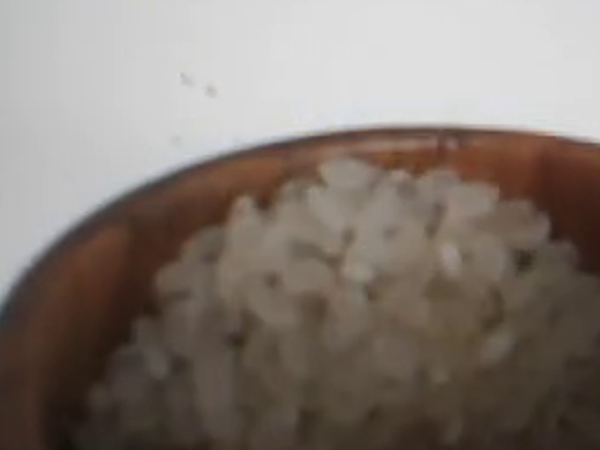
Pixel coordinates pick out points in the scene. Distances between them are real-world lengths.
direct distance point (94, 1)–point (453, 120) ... 5 inches
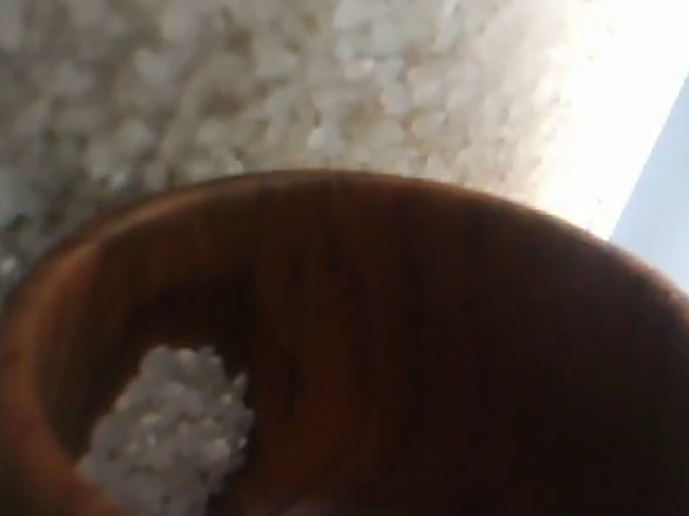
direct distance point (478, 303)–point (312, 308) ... 1 inch
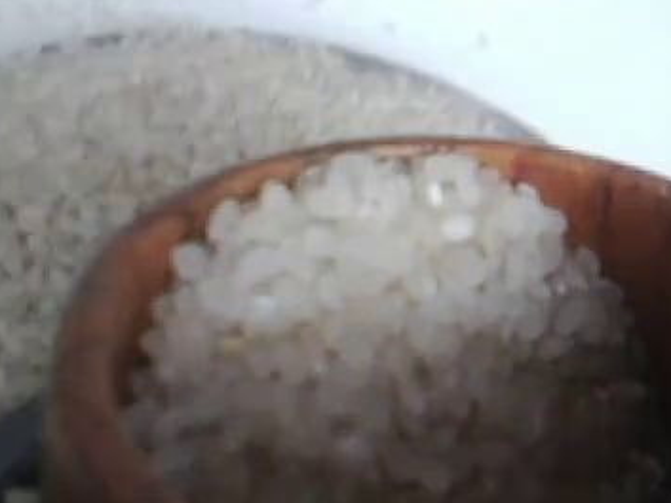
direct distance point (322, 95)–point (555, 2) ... 4 inches
